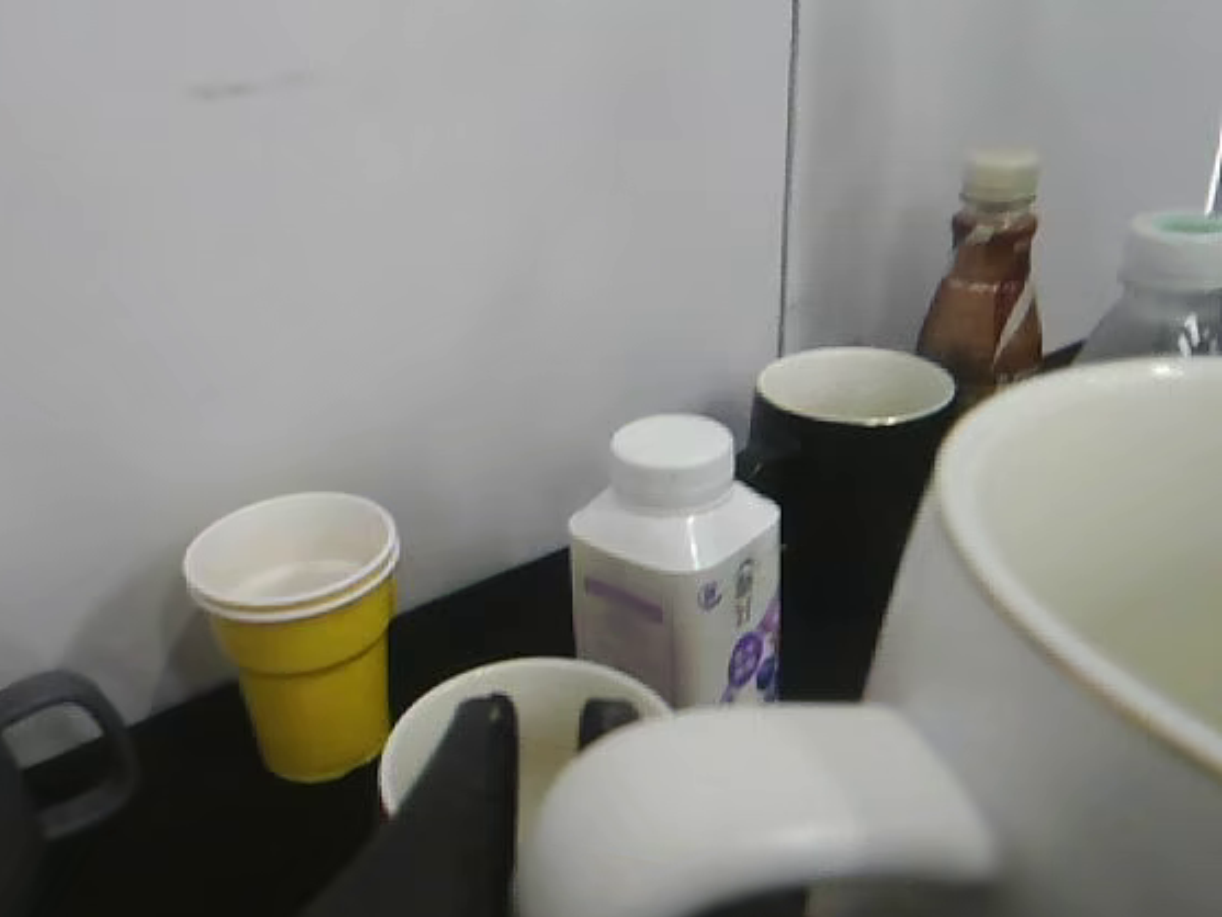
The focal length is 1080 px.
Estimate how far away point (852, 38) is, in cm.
50.7
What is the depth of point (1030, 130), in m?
0.61
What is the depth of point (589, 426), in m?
0.49
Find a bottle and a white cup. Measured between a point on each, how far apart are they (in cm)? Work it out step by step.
Bottle: pixel (674, 549), depth ≈ 32.0 cm
White cup: pixel (547, 689), depth ≈ 29.3 cm
Difference across the image ≈ 5.3 cm
Depth difference = 32.0 − 29.3 = 2.7 cm
Straight-line distance = √(difference across the image² + depth difference²) = √(5.3² + 2.7²) = 5.9 cm
